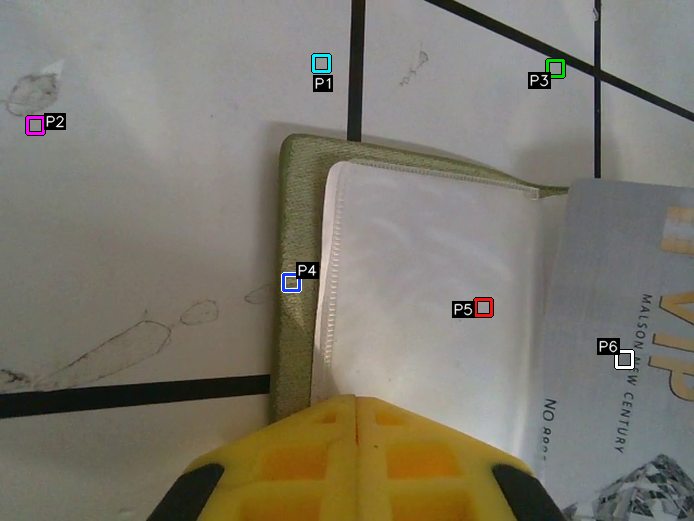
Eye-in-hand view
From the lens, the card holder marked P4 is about 92 mm away.
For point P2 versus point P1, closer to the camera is point P2.
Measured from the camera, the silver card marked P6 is 106 mm away.
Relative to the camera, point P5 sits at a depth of 116 mm.
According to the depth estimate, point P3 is 141 mm from the camera.
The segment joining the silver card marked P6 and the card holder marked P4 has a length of 85 mm.
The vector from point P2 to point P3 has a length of 146 mm.
